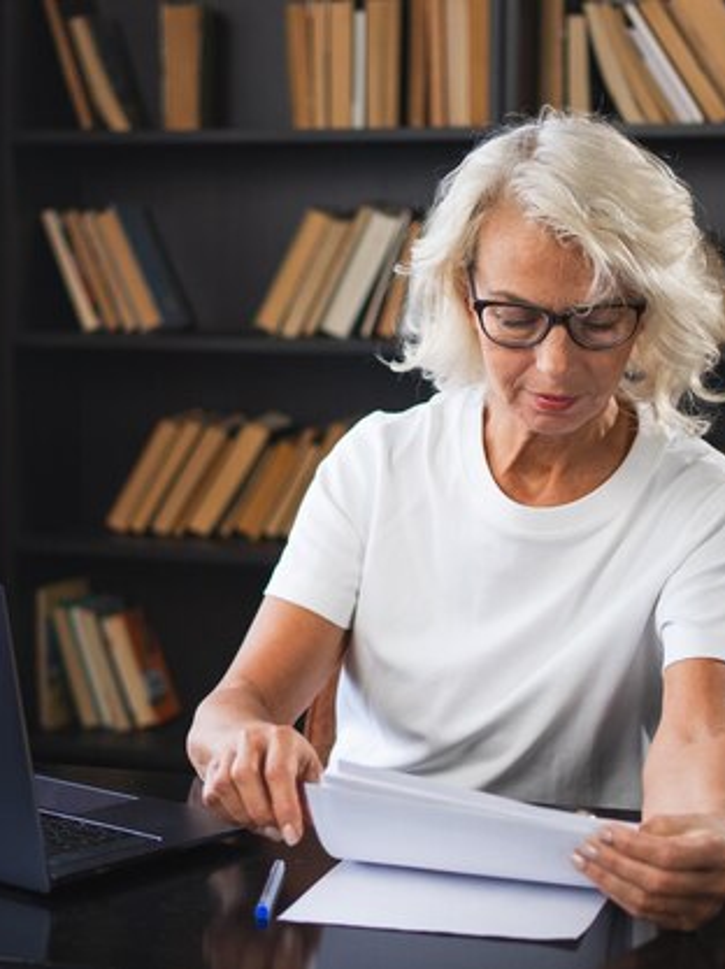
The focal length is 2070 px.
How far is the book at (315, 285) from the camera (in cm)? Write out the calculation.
Edge pixels: (347, 219), (288, 336)
True size ≈ 23.6 cm
Size in pixels = √((347 - 288)² + (336 - 219)²) = 131 px
Distance = focal length · true size / size in pixels = 2070 · 23.6 / 131 = 372.9 cm
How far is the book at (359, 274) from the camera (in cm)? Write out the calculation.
Edge pixels: (393, 213), (332, 337)
True size ≈ 24.4 cm
Size in pixels = √((393 - 332)² + (337 - 213)²) = 138 px
Distance = focal length · true size / size in pixels = 2070 · 24.4 / 138 = 366.0 cm
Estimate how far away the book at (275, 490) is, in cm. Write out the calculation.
Edge pixels: (305, 429), (238, 536)
True size ≈ 23.0 cm
Size in pixels = √((305 - 238)² + (536 - 429)²) = 126 px
Distance = focal length · true size / size in pixels = 2070 · 23.0 / 126 = 377.9 cm
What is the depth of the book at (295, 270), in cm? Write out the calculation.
Edge pixels: (323, 210), (260, 330)
True size ≈ 24.3 cm
Size in pixels = √((323 - 260)² + (330 - 210)²) = 136 px
Distance = focal length · true size / size in pixels = 2070 · 24.3 / 136 = 369.9 cm
